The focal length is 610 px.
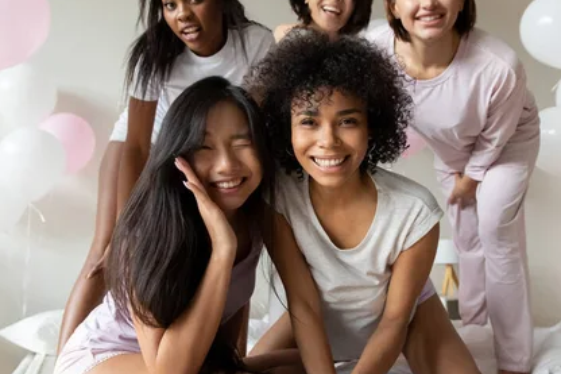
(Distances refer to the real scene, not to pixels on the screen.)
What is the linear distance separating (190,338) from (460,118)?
0.84 meters

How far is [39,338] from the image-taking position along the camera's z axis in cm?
172

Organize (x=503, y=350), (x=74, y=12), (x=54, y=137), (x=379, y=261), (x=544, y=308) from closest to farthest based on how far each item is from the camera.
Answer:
(x=379, y=261) → (x=503, y=350) → (x=54, y=137) → (x=74, y=12) → (x=544, y=308)

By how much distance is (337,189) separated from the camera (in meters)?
1.11

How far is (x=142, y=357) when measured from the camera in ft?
3.24

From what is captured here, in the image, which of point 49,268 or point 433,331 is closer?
point 433,331

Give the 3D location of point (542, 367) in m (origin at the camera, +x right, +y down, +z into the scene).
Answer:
(0.60, 0.41, 1.35)

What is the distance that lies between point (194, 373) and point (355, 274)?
0.34 metres

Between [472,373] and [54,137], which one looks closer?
[472,373]

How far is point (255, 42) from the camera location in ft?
5.01

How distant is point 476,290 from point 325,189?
0.91m

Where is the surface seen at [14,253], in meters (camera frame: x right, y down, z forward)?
(-0.98, 0.24, 2.32)

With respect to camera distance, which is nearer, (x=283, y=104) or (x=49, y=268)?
(x=283, y=104)

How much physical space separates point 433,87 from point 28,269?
1.68 m

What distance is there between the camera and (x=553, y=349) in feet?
5.00

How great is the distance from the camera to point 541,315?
293 centimetres

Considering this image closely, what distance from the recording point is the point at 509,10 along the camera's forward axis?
3.07 metres

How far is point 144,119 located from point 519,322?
41.7 inches

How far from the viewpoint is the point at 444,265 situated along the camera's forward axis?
2752 millimetres

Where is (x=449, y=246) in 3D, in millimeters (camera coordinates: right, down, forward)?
(676, 237, 2398)

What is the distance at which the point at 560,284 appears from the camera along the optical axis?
2982 millimetres

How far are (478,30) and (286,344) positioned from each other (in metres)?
0.87

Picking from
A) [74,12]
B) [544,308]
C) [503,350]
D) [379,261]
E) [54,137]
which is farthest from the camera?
[544,308]
